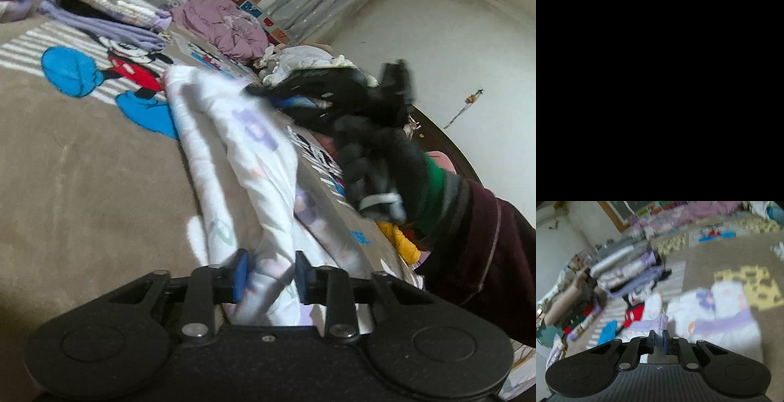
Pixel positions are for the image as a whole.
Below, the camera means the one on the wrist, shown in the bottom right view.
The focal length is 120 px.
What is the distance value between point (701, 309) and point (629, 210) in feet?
5.795

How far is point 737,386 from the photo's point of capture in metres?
0.032

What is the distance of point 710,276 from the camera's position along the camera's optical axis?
0.838 feet

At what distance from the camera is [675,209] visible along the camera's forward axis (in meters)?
1.027

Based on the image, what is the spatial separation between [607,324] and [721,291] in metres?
0.327

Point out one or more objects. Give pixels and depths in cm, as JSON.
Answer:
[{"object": "blanket", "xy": [706, 262], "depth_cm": 30.0}, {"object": "garment", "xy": [726, 309], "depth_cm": 15.1}]

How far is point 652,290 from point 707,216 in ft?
3.432

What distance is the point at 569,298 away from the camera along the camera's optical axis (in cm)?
32.8

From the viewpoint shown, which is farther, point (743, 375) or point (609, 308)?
point (609, 308)

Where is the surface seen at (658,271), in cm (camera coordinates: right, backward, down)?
(-0.1, -36.0, -10.8)

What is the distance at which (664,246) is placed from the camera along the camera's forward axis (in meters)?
0.629

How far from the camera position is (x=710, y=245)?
370mm

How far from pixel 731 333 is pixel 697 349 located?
0.230 feet

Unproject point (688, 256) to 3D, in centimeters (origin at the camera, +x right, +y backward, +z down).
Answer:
(10.8, -38.2, -17.7)

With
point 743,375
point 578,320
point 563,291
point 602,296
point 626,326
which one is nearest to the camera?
point 743,375

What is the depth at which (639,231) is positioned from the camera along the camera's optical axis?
348mm

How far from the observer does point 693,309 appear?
185 millimetres

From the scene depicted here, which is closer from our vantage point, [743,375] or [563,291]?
[743,375]
